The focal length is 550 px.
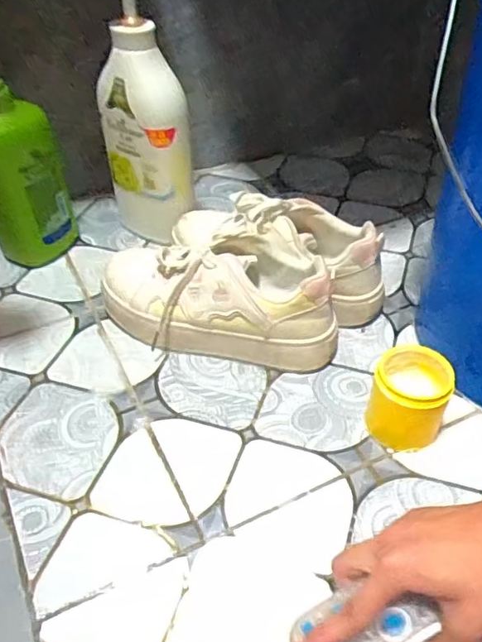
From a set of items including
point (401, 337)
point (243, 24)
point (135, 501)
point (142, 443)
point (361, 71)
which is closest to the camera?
point (135, 501)

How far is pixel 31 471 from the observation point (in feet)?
1.519

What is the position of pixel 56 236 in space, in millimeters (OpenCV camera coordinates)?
(-211, -96, 659)

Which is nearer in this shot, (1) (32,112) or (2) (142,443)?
(2) (142,443)

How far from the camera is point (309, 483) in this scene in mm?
448

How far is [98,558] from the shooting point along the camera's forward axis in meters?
0.407

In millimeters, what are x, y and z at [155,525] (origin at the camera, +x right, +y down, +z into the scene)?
(-66, 160, 425)

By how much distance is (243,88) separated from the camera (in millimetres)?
832

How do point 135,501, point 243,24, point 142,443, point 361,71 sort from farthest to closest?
point 361,71 > point 243,24 > point 142,443 > point 135,501

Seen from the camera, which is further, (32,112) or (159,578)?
(32,112)

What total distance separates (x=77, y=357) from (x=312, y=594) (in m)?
0.325

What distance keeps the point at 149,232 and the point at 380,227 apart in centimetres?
30.1

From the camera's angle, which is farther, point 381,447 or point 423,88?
point 423,88

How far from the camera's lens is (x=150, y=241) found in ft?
2.334

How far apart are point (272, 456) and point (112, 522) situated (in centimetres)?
14.0

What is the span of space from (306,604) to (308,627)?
52 millimetres

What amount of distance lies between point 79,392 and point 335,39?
0.640m

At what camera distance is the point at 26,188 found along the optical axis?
61.3cm

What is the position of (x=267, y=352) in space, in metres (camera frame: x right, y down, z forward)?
(0.027, 0.031, 0.532)

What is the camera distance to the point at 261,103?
0.852m

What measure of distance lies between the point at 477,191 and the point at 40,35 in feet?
1.536

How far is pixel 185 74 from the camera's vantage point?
0.747 meters

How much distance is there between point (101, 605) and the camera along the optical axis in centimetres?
38.2
